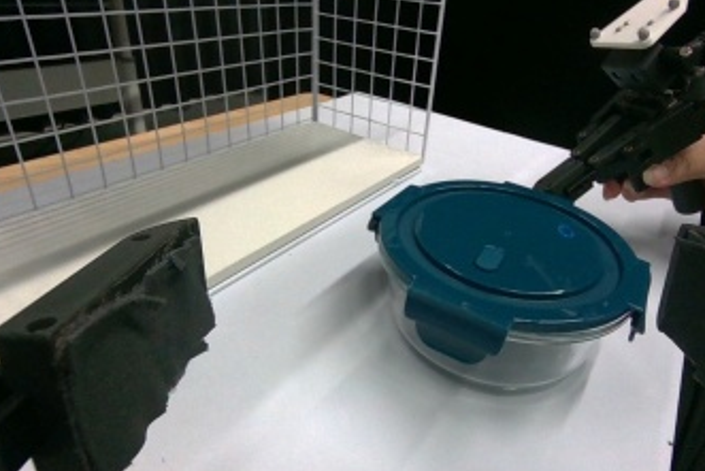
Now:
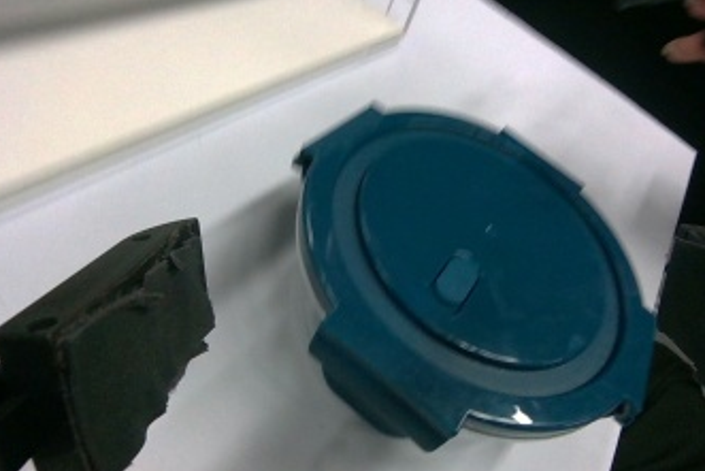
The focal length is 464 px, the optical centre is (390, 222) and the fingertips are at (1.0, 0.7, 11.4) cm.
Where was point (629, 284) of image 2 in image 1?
[621, 247]
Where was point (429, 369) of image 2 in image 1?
[480, 301]
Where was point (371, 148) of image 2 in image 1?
[418, 205]
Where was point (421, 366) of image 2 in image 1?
[474, 300]
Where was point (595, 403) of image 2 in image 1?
[611, 309]
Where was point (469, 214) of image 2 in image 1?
[491, 226]
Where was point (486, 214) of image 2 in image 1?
[503, 225]
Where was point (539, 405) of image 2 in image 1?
[568, 312]
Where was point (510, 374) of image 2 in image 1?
[540, 301]
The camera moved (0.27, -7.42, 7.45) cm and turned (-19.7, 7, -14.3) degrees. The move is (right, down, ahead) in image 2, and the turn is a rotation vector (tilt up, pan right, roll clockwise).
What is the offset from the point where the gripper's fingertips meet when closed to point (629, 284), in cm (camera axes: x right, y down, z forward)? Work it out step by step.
Same point in image 1: (621, 247)
Lens distortion: small
Corrected for the turn = (621, 247) rotated by (19.7, -7, 14.3) degrees = (565, 137)
Shift in y = 137 − 284 = -147 px
Pixels from centre = 137 − 222 = -85 px
Depth = (focal length × move down − pixels from centre × move ahead) ÷ shift = (464 × (-7.42) − (-85) × 7.45) ÷ (-147) = (-3442.88 − (-633.25)) ÷ (-147) = -2809.63 ÷ (-147) = 19.1 cm
Right of the camera = (x − centre x) × depth ÷ focal length = (629 − 390) × 19.1 ÷ 464 = 9.8 cm
Down from the camera = (y − centre y) × depth ÷ focal length = (284 − 222) × 19.1 ÷ 464 = 2.6 cm
From the fingertips = (right, down, depth) − fingertips = (9.8, 2.6, 19.1) − (1.0, 0.7, 11.4) = (8.8, 1.9, 7.7) cm
Would the fingertips close on that exact spot? no
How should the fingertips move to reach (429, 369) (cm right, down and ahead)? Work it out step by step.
Same point in image 1: (480, 301)
Lens distortion: small
Corrected for the turn = (480, 301) rotated by (19.7, -7, 14.3) degrees = (420, 154)
Shift in y = 154 − 369 = -215 px
Pixels from centre = 154 − 222 = -68 px
Depth = (focal length × move down − pixels from centre × move ahead) ÷ shift = (464 × (-7.42) − (-68) × 7.45) ÷ (-215) = (-3442.88 − (-506.6)) ÷ (-215) = -2936.28 ÷ (-215) = 13.7 cm
Right of the camera = (x − centre x) × depth ÷ focal length = (429 − 390) × 13.7 ÷ 464 = 1.2 cm
Down from the camera = (y − centre y) × depth ÷ focal length = (369 − 222) × 13.7 ÷ 464 = 4.3 cm
From the fingertips = (right, down, depth) − fingertips = (1.2, 4.3, 13.7) − (1.0, 0.7, 11.4) = (0.2, 3.6, 2.3) cm
Would the fingertips close on that exact spot? no
